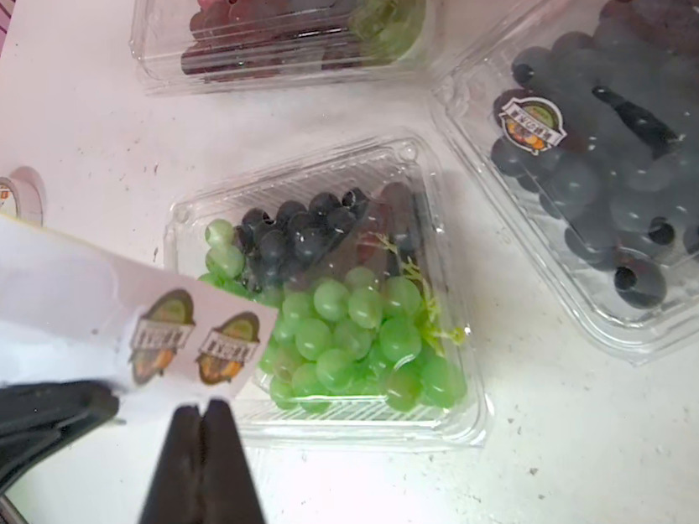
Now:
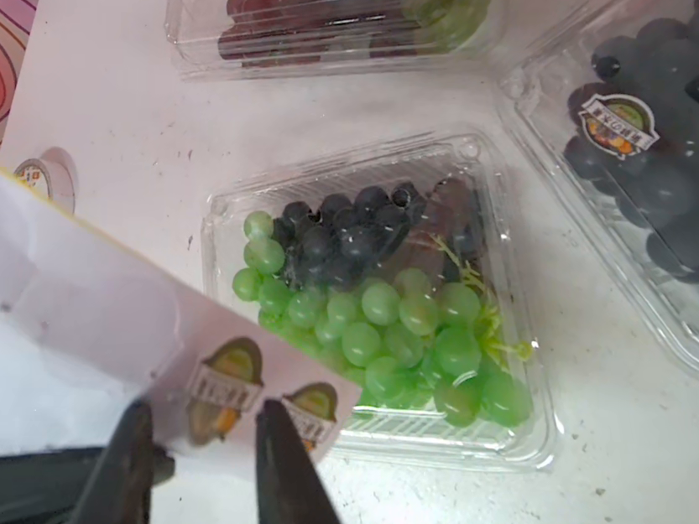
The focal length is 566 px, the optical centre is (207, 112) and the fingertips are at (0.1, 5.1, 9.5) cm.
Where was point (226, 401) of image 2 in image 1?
[163, 344]
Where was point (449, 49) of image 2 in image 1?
[389, 61]
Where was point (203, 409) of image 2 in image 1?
[143, 355]
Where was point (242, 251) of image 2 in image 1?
[204, 257]
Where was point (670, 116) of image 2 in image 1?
[575, 114]
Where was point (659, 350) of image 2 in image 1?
[576, 330]
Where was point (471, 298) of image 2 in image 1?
[411, 290]
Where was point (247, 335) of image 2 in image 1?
[181, 287]
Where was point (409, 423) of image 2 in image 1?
[358, 411]
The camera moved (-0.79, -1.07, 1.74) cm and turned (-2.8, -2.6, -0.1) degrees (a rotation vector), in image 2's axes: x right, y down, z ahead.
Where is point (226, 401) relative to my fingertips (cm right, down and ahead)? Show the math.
In image 1: (163, 344)
Lens distortion: small
Without the rotation = (163, 344) rotated by (2.8, 2.6, 0.1) degrees = (189, 312)
Shift in y = 312 - 401 = -89 px
Pixels from centre = 312 - 112 = 200 px
Depth = (focal length * move down - pixels from centre * move ahead) / shift = (566 * (-1.07) - 200 * 1.74) / (-89) = (-605.62 - 348) / (-89) = -953.62 / (-89) = 10.7 cm
Right of the camera ≈ 0.4 cm
Down from the camera ≈ 5.1 cm
Offset = (right, down, depth) - fingertips = (0.4, 5.1, 10.7) - (0.1, 5.1, 9.5) = (0.3, 0.0, 1.2) cm
Would the fingertips close on that exact spot? maybe
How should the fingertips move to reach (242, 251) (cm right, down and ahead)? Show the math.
In image 1: (204, 257)
Lens distortion: small
Without the rotation = (204, 257) rotated by (2.8, 2.6, 0.1) degrees = (229, 228)
Shift in y = 228 - 251 = -23 px
Pixels from centre = 228 - 112 = 116 px
Depth = (focal length * move down - pixels from centre * move ahead) / shift = (566 * (-1.07) - 116 * 1.74) / (-23) = (-605.62 - 201.84) / (-23) = -807.46 / (-23) = 35.1 cm
Right of the camera ≈ 2.2 cm
Down from the camera ≈ 8.0 cm
Offset = (right, down, depth) - fingertips = (2.2, 8.0, 35.1) - (0.1, 5.1, 9.5) = (2.1, 2.9, 25.6) cm
Would the fingertips close on that exact spot? no
